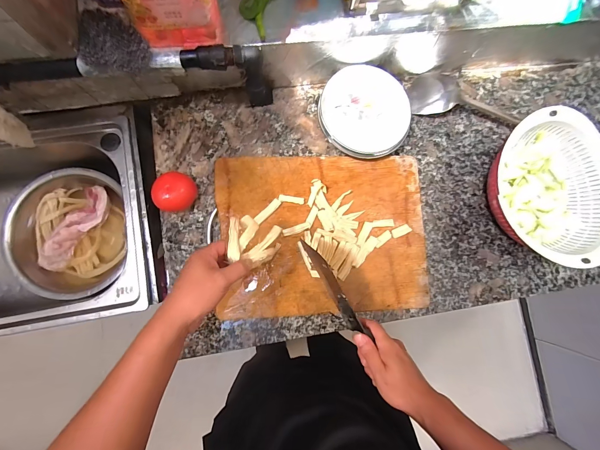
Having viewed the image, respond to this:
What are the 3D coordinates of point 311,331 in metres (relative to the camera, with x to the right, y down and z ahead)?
(0.021, 0.197, 0.532)

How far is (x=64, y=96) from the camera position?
0.511m

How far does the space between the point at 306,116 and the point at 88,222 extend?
1.738 ft

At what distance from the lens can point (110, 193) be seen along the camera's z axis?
0.658 meters

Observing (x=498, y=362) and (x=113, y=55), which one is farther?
(x=498, y=362)

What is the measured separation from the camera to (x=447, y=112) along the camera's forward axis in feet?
1.976

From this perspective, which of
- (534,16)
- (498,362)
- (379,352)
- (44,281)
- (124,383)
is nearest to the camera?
(124,383)

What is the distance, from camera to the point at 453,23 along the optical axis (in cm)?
48.9

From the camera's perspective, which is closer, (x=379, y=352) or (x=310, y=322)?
(x=379, y=352)

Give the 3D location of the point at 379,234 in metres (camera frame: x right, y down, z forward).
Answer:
(0.151, 0.018, 0.541)

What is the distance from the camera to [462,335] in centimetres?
144.5

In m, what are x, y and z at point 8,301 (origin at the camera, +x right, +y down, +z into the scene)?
(-0.667, 0.174, 0.654)

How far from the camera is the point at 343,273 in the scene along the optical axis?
1.723ft

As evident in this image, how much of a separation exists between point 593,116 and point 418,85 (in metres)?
0.405

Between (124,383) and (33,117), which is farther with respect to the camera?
(33,117)

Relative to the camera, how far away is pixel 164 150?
543 mm

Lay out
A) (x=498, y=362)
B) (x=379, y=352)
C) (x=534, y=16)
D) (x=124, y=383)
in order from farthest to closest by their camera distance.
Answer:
1. (x=498, y=362)
2. (x=534, y=16)
3. (x=379, y=352)
4. (x=124, y=383)

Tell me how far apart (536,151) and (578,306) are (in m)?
0.983

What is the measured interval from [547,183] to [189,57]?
2.172ft

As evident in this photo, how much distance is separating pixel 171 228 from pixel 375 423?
44.5cm

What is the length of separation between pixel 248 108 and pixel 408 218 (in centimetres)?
37.9

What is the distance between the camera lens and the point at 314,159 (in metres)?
0.553

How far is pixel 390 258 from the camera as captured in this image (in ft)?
1.761
